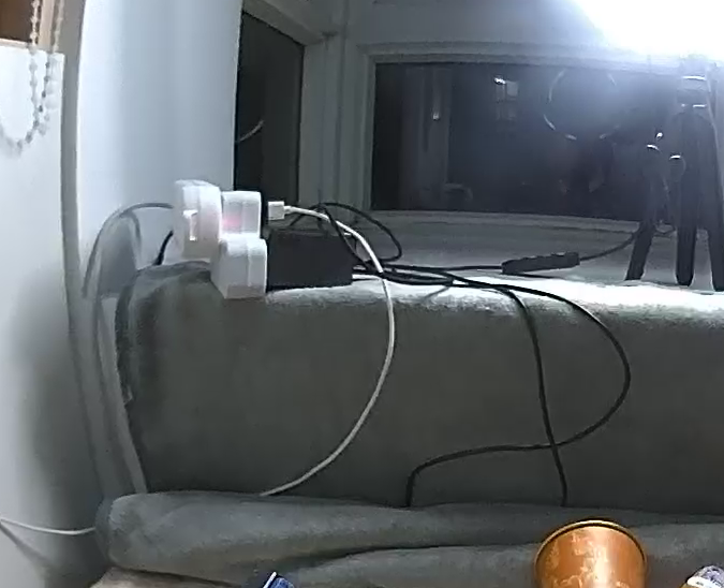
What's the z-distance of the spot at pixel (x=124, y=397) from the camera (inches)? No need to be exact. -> The camera is 19in from the spot at pixel (x=124, y=397).
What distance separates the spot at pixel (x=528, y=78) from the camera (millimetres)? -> About 1146mm from the camera.
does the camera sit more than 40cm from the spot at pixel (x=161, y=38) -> yes
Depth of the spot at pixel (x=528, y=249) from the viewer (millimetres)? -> Approximately 1151mm.
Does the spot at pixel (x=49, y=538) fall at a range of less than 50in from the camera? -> yes
